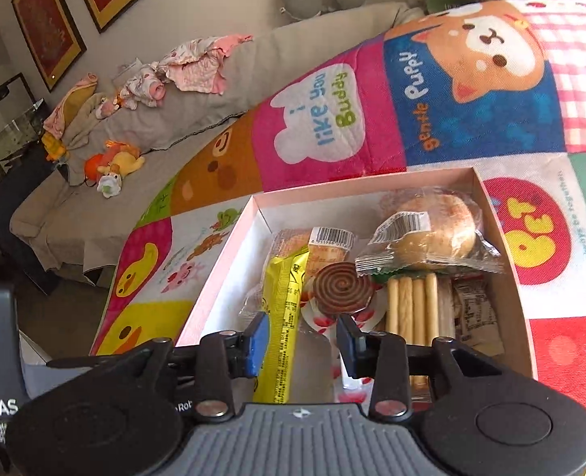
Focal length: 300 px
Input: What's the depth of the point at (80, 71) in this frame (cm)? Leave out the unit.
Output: 140
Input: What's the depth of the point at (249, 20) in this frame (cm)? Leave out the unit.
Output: 98
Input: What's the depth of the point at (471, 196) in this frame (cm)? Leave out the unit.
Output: 21
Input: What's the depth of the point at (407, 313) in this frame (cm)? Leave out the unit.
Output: 16
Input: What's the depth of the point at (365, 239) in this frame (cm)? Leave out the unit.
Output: 25
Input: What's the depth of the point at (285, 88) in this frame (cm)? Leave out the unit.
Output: 40
